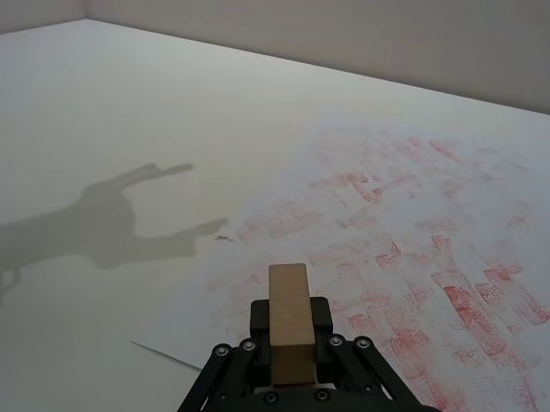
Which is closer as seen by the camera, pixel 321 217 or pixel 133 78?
pixel 321 217

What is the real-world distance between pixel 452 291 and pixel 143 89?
38.8 centimetres

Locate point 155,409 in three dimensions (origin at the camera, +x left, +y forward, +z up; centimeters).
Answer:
(4.9, 15.3, -8.3)

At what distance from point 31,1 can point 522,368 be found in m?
0.82

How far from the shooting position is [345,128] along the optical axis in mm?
363

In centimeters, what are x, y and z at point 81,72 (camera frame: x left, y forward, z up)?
(24.5, 48.9, 17.1)

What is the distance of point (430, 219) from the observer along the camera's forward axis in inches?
10.01

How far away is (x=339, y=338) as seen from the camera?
0.14 meters

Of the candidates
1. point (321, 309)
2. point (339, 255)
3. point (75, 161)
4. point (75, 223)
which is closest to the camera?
point (321, 309)

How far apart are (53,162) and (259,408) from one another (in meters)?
0.29

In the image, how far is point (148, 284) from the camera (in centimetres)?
21.0

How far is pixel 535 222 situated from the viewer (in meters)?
0.25

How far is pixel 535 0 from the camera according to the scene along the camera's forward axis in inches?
14.36

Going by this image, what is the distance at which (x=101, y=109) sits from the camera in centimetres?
39.8

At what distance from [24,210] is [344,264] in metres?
0.22

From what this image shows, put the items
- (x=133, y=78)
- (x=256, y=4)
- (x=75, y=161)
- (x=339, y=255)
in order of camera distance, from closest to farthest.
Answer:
(x=339, y=255) → (x=75, y=161) → (x=133, y=78) → (x=256, y=4)

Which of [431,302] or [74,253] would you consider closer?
[431,302]

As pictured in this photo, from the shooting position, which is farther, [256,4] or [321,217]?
[256,4]

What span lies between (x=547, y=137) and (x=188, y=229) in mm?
338

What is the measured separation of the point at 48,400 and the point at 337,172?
0.23 metres

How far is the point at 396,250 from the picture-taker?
22.9 centimetres

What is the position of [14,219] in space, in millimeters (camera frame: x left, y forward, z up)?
(176, 258, -9)

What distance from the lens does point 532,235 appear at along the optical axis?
241 mm
